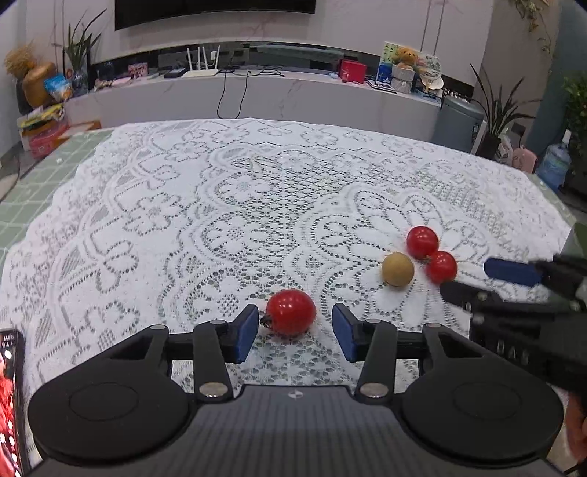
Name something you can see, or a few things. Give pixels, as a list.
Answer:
- lace cloth (228, 206)

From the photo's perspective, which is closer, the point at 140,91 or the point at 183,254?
the point at 183,254

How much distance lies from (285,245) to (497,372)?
0.191 metres

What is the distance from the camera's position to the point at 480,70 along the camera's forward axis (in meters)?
1.264

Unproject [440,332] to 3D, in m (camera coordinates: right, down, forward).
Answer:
(0.054, 0.032, 0.087)

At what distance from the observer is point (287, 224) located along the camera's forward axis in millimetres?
251

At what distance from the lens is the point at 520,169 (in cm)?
149.6

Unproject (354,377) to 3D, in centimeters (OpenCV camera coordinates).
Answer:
(3.7, 8.3, 15.5)

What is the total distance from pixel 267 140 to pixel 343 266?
24.8cm

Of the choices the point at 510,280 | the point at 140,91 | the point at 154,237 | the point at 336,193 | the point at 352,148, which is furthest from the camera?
the point at 140,91

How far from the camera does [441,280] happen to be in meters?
0.205

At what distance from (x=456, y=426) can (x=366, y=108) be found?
155.9 centimetres

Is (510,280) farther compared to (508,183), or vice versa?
(508,183)

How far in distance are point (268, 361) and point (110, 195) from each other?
26.0cm

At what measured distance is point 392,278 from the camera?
20.0 centimetres

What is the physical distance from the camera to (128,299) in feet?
0.576

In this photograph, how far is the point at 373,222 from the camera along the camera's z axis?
26.6 cm

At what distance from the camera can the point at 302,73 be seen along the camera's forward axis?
1.354 meters
